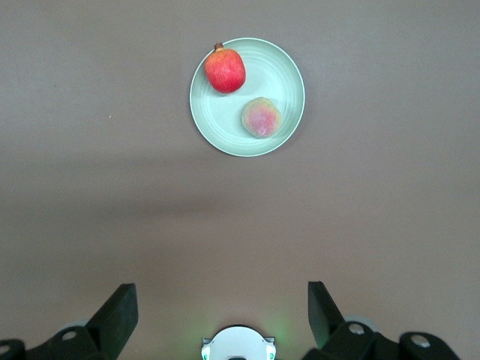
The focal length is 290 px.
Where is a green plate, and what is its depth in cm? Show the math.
Pixel: (274, 78)
Edges: (206, 138), (288, 56)
Size in the image = sqrt((288 - 206)^2 + (138 - 56)^2) = 116 px
Physical size ≈ 22.8 cm
Depth = focal length * physical size / size in the image = 290 * 22.8 / 116 = 57.0 cm
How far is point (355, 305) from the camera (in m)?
0.71
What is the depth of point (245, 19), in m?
0.56
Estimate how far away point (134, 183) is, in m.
0.64
